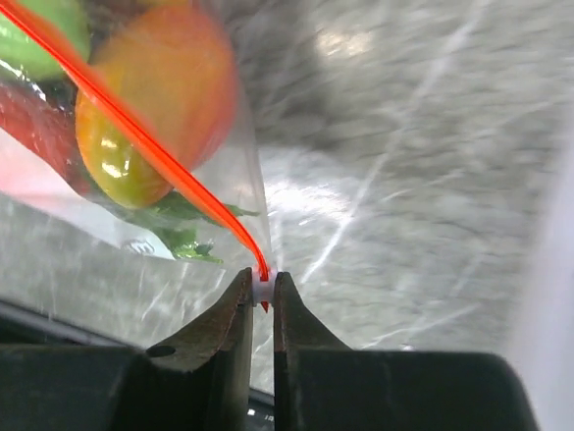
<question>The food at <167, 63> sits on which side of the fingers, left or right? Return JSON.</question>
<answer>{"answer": "left"}</answer>
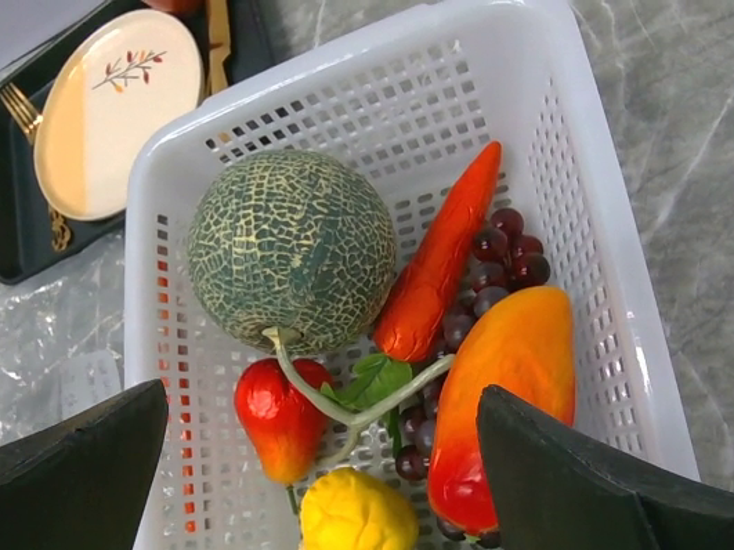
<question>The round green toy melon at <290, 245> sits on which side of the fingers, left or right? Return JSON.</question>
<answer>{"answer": "left"}</answer>
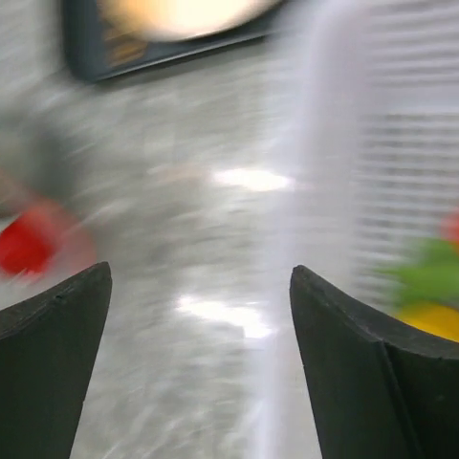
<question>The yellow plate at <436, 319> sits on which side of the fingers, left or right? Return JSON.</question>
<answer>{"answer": "right"}</answer>
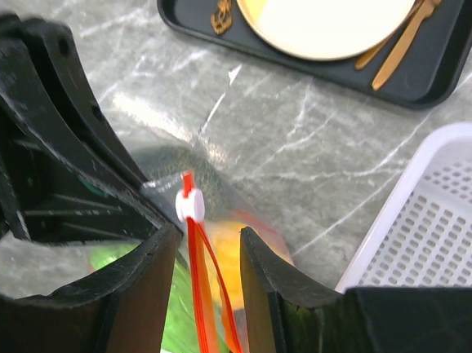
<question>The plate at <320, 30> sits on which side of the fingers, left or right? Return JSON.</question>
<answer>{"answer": "right"}</answer>
